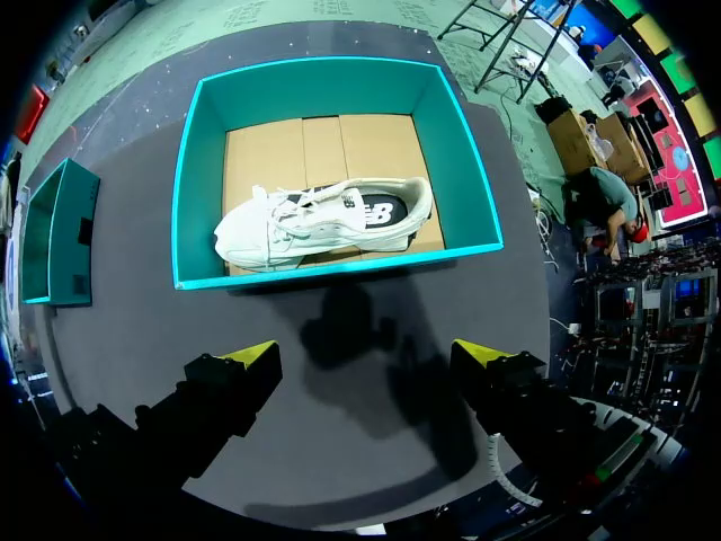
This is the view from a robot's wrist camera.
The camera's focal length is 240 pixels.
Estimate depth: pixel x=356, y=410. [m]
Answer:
Roughly 0.331 m.
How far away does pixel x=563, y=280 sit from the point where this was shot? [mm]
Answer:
Maybe 1379 mm.
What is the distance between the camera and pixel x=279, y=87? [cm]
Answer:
Somewhere near 27.7 cm.
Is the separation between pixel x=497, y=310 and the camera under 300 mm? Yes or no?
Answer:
no
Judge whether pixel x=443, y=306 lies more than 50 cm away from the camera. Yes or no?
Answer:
no
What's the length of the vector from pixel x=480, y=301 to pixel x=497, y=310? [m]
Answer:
Around 0.048 m, point to point.
